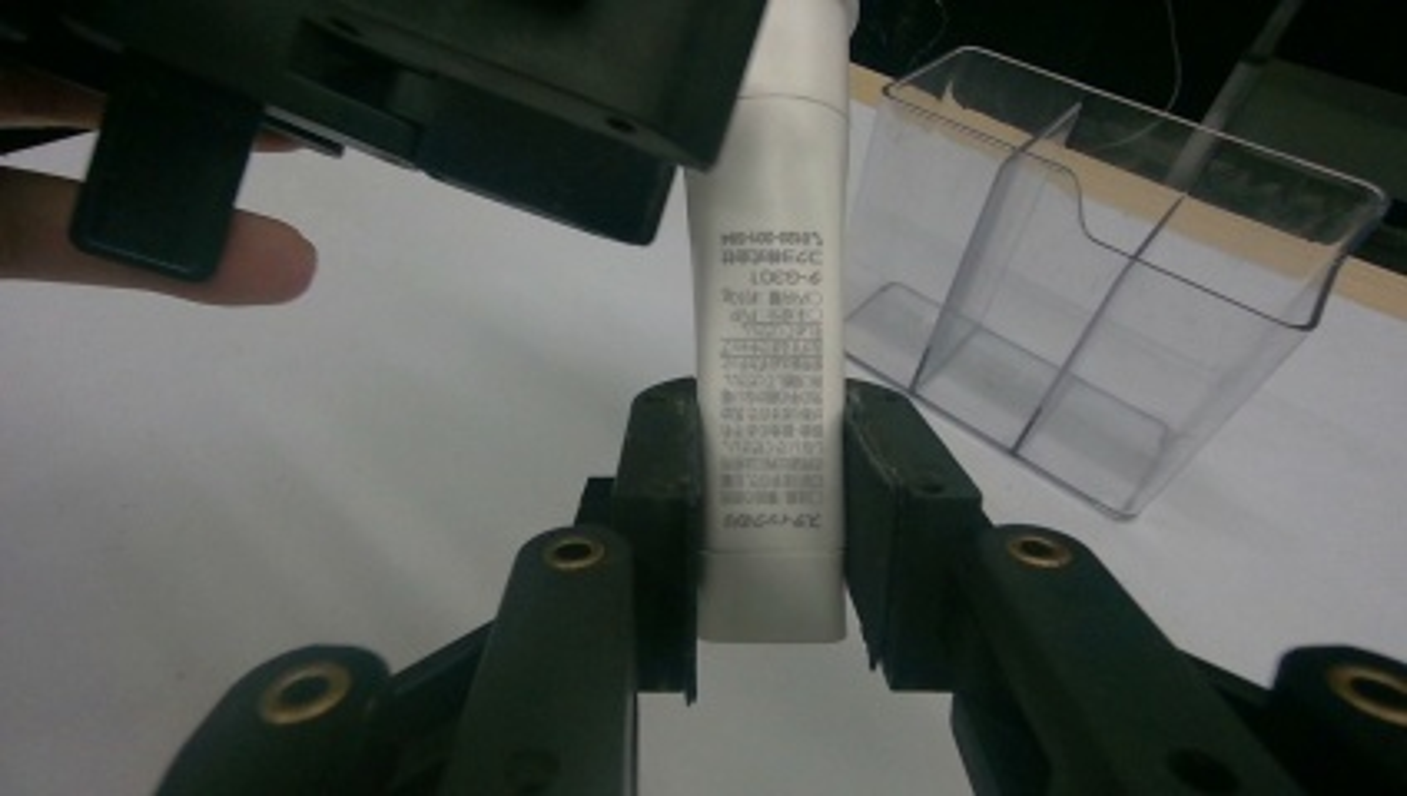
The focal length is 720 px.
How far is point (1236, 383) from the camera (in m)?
0.188
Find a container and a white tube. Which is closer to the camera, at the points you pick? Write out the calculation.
Container: pixel (1096, 283), depth ~ 19.9 cm
White tube: pixel (764, 283), depth ~ 8.2 cm
Depths: 8.2 < 19.9
Closer to the camera: white tube
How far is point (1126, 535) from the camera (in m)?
0.233
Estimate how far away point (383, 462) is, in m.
0.230
